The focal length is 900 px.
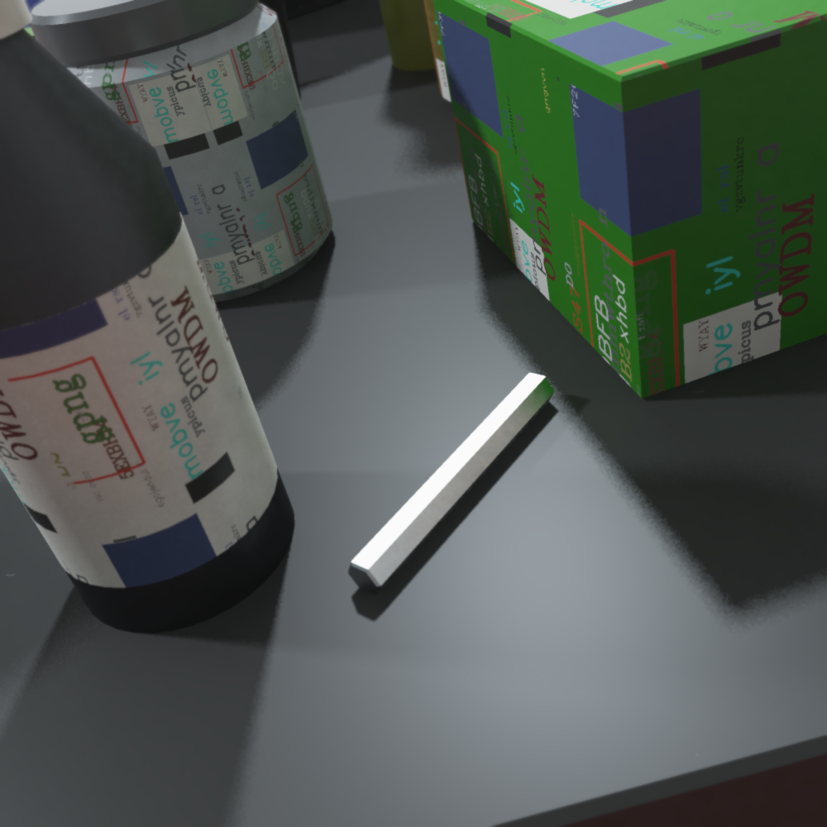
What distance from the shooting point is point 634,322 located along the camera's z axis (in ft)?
0.708

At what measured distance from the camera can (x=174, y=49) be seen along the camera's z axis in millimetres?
272

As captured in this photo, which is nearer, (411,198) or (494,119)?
(494,119)

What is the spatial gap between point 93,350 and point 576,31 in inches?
5.30

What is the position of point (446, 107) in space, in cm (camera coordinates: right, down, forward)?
(1.6, -14.9, 44.0)

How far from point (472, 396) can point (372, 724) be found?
0.333 ft

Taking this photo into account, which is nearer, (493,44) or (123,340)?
(123,340)

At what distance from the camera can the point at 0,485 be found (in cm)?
25.7

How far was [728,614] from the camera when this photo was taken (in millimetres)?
172

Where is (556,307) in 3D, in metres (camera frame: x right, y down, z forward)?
(0.043, -0.032, 0.269)

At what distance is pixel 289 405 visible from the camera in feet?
0.851

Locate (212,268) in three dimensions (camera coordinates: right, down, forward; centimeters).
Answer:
(-6.8, -4.9, 30.7)

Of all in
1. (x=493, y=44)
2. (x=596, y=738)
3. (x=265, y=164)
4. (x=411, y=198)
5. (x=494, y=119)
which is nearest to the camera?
(x=596, y=738)

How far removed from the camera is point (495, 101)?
261 mm

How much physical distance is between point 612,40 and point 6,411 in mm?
149

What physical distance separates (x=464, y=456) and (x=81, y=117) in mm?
109

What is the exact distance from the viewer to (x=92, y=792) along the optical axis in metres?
0.169

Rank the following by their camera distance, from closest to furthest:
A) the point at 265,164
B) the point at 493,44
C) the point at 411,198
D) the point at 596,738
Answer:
the point at 596,738 < the point at 493,44 < the point at 265,164 < the point at 411,198

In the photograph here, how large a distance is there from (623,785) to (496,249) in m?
0.200

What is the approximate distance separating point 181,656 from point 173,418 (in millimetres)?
54

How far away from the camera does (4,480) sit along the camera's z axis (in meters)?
0.258

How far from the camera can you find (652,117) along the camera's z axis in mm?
187

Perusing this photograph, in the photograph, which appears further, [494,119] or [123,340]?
[494,119]
